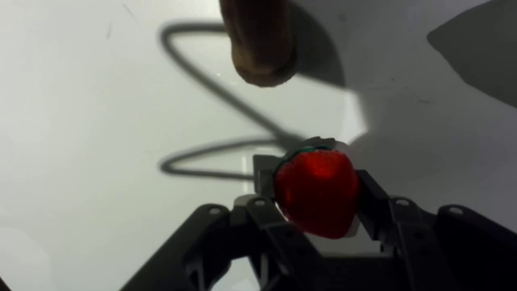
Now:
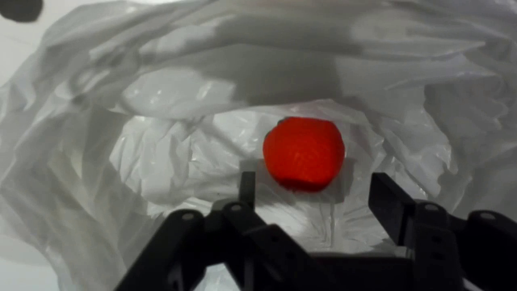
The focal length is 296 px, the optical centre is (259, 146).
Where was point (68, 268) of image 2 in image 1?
out of view
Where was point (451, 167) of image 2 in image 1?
out of view
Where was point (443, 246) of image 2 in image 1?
on the gripper
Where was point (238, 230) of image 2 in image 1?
on the gripper
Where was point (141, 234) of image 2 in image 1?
out of view
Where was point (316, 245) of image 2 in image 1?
out of view
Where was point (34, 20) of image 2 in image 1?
out of view
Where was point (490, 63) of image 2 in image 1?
out of view
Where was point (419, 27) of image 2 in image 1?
out of view
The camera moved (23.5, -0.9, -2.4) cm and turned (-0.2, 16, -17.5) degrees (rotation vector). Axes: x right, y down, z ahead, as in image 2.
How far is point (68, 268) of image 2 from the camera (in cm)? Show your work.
Match in image 1: out of view, so can't triangulate
Estimated depth ≈ 14.6 cm
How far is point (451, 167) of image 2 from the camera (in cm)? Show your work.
Match in image 1: out of view, so can't triangulate
Estimated depth ≈ 19.2 cm
